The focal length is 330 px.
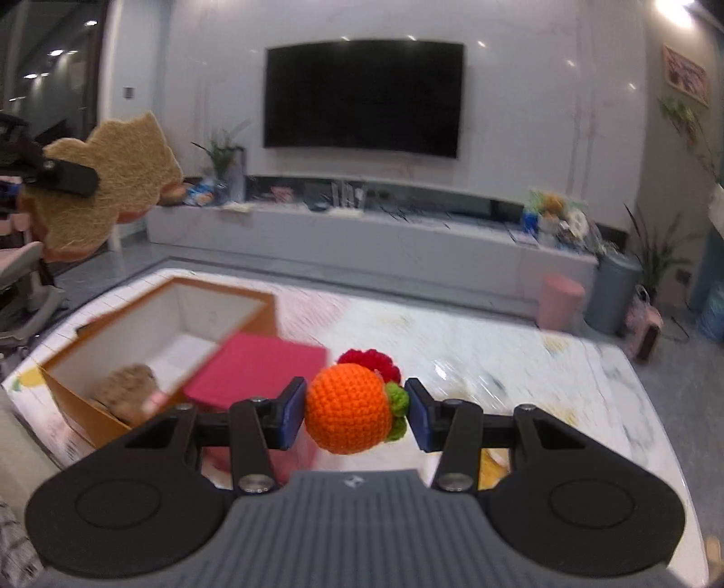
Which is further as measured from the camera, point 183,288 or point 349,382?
point 183,288

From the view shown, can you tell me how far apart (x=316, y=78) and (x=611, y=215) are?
1.920m

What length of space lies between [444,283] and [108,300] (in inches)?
62.23

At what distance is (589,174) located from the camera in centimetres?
152.0

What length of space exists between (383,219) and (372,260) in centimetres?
23.7

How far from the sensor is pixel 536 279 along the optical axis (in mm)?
1643

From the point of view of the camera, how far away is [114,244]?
2161 mm

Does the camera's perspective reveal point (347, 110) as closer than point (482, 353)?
No

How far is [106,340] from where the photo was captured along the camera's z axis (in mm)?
384

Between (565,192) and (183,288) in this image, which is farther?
(565,192)

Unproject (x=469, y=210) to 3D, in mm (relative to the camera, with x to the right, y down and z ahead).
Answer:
(670, -562, 1864)

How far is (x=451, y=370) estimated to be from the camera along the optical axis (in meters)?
0.396

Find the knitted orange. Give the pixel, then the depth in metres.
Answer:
[347,408], 0.118 metres

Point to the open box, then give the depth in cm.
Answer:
[150, 326], 46.9 cm

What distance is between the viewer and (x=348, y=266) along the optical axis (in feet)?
6.346

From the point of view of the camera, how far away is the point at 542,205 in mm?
1651

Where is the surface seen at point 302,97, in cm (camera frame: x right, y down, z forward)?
(-30.9, -121.6, 169.6)

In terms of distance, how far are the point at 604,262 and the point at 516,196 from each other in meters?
0.630

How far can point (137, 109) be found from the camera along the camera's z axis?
6.417 feet
